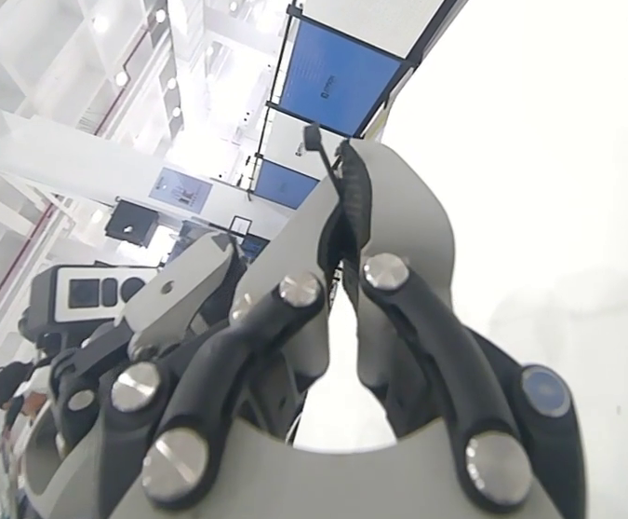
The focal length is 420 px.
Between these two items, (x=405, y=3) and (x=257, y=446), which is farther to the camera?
(x=405, y=3)

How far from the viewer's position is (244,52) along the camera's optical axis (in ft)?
18.19

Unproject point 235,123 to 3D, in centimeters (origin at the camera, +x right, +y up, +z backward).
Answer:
(-106.9, 192.5, -569.1)

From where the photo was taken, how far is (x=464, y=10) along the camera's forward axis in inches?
17.86

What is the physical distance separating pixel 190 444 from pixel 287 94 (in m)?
3.09

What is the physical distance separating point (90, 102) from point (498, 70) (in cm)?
553.4

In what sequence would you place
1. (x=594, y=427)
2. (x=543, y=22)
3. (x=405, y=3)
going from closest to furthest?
1. (x=594, y=427)
2. (x=543, y=22)
3. (x=405, y=3)

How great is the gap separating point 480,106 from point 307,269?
1.022 feet

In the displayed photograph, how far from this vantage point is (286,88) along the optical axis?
284.8 cm

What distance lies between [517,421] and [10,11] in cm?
499.5

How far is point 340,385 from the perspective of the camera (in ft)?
1.55

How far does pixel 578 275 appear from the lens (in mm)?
186

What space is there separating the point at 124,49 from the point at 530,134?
18.825 ft

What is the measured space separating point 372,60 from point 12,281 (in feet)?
14.52

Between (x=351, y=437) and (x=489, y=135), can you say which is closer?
(x=489, y=135)

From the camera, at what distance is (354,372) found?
0.45 metres

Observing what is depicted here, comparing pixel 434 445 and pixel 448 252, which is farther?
pixel 448 252

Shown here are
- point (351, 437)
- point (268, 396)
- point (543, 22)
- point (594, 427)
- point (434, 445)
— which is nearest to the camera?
point (434, 445)

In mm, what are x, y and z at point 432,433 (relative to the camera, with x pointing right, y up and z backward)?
(19, -26, -70)

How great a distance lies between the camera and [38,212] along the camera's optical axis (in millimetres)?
4929

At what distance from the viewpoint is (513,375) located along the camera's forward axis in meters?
0.08

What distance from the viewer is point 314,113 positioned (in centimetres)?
301.3

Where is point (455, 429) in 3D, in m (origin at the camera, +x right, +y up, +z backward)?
(0.022, -0.025, -0.068)
